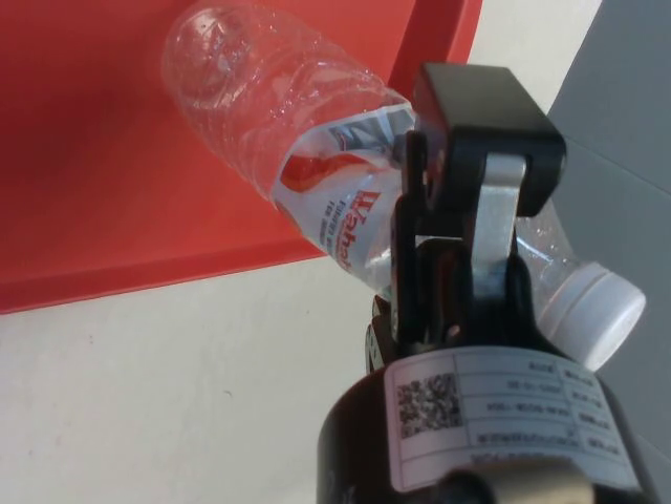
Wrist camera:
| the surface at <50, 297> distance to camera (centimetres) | 33 |
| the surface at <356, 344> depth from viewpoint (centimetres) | 58 |
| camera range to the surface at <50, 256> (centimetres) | 32 |
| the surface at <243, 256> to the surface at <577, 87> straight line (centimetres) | 82 |
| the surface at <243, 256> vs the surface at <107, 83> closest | surface at <107, 83> |
